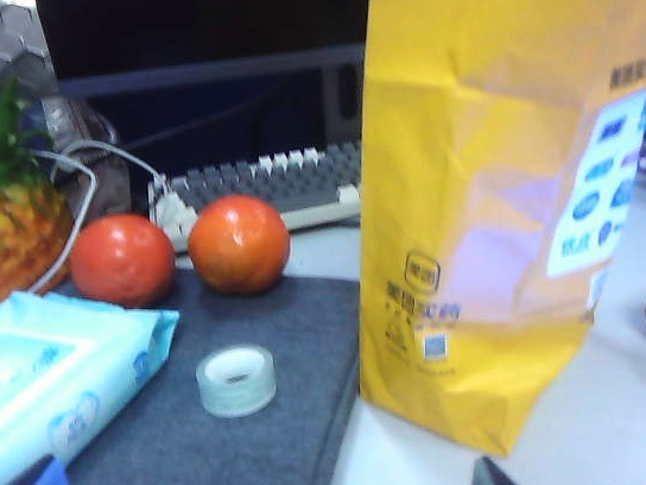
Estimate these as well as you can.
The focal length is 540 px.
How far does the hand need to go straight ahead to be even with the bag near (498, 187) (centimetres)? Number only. 14.9
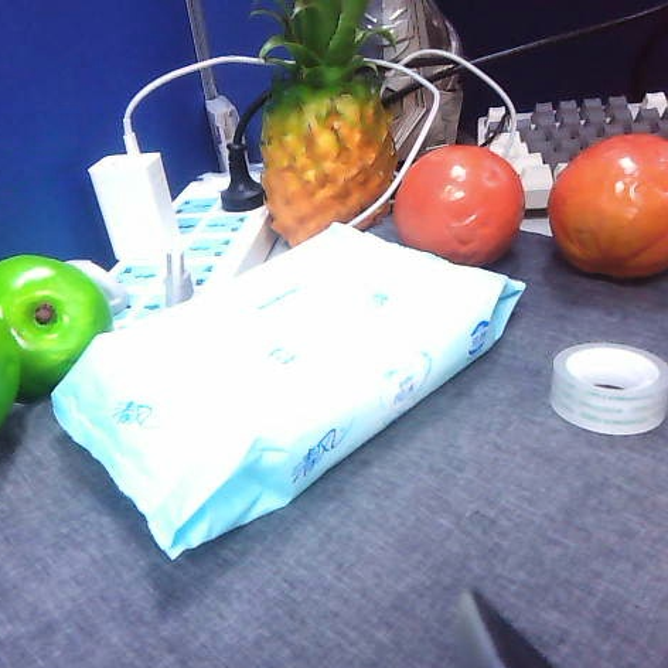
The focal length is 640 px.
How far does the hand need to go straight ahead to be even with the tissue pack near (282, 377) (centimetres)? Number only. 16.2
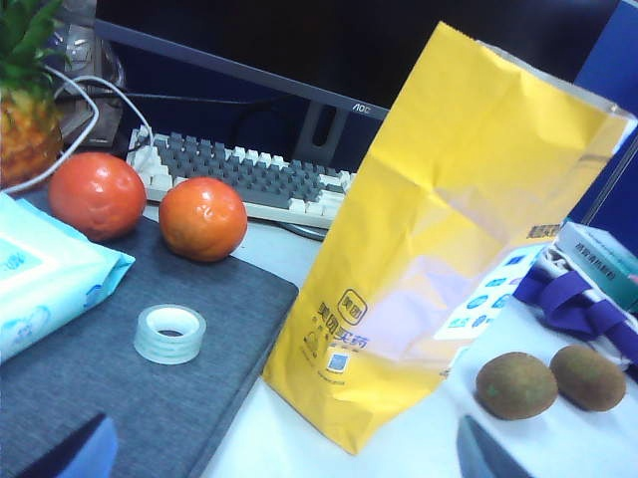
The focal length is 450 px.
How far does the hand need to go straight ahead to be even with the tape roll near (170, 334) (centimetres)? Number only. 19.2
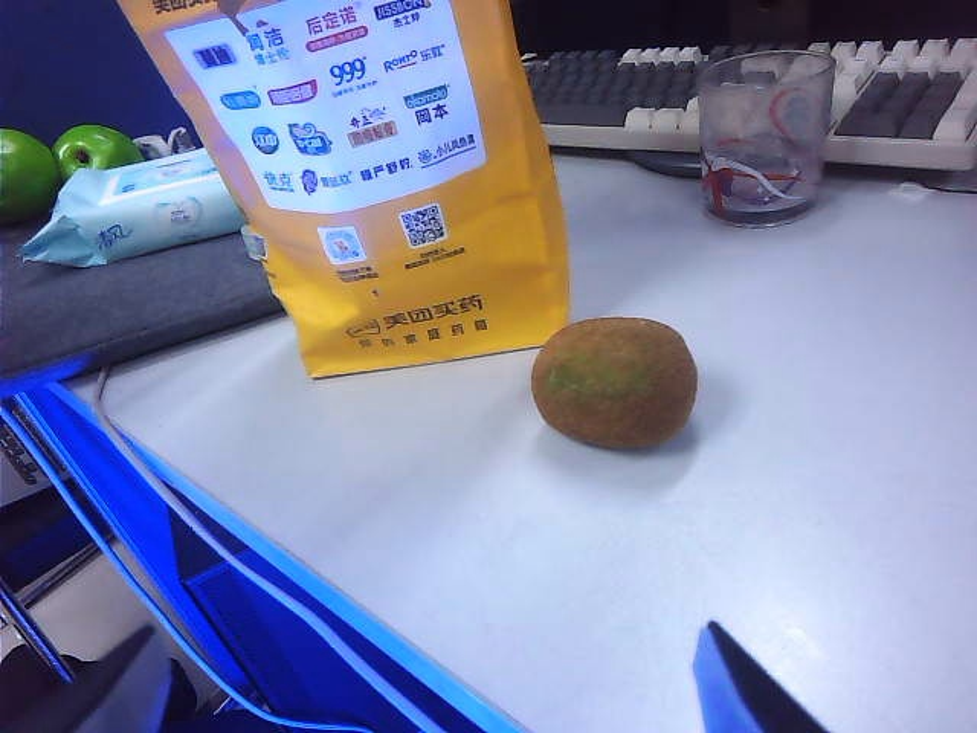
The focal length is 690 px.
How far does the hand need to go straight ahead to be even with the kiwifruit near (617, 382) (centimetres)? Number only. 17.5
